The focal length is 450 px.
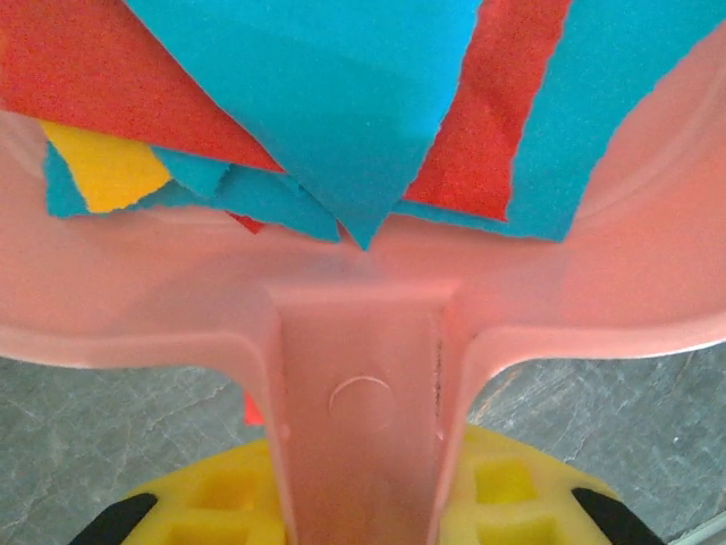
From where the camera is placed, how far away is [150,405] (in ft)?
1.045

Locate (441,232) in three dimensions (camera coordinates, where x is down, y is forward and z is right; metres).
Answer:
(-0.007, 0.075, 0.014)

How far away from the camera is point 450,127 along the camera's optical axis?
0.221 ft

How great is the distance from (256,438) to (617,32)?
0.326m

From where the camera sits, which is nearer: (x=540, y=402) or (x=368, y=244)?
(x=368, y=244)

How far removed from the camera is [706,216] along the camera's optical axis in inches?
2.62

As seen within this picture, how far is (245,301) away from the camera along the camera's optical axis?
2.41 inches

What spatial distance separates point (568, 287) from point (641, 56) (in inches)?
1.41

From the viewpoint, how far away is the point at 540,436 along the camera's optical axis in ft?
1.160

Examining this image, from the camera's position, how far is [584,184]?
7.1 centimetres

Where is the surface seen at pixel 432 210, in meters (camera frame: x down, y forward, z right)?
(-0.010, 0.074, 0.012)

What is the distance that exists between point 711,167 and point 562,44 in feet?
0.100

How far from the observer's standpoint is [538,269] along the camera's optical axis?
0.069 metres

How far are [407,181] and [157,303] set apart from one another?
40 mm

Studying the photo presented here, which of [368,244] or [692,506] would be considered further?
[692,506]

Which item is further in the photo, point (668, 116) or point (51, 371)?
point (51, 371)

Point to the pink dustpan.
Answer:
(363,376)

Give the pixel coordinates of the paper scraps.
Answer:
[342,102]

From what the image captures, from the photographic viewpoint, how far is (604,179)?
0.075 m
